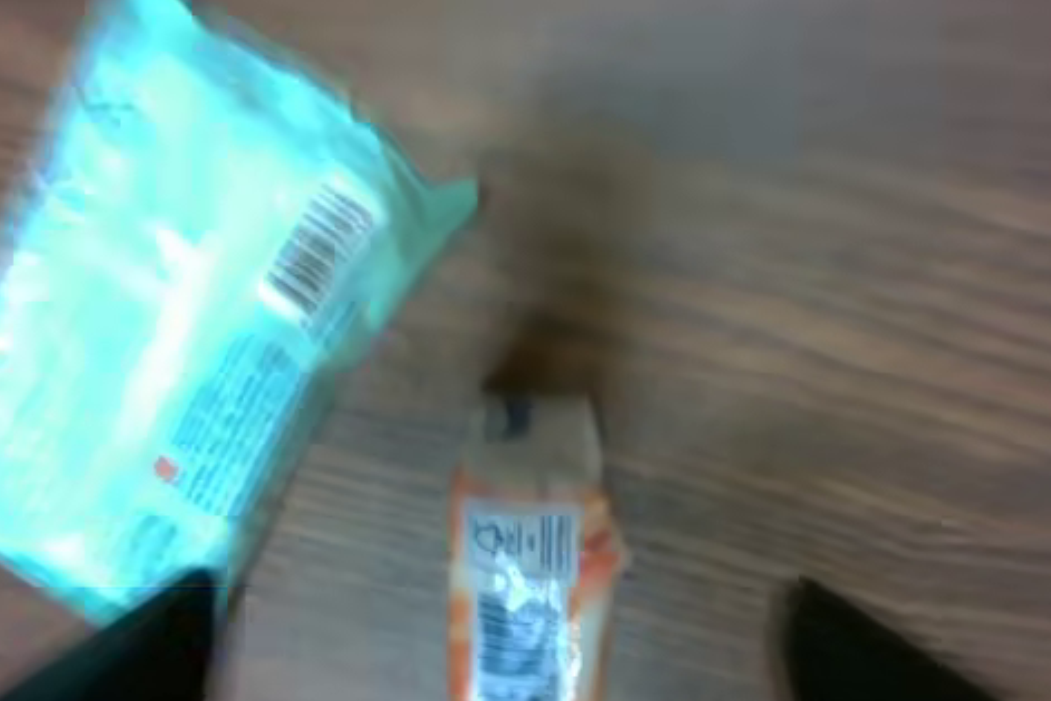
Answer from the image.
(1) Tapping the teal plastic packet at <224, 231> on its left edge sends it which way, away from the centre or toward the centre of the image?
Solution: toward the centre
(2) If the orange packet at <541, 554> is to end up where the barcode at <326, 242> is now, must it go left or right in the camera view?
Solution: left
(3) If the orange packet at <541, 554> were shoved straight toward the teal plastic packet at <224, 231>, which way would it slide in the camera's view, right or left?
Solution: left
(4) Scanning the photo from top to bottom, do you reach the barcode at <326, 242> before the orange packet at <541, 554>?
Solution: yes
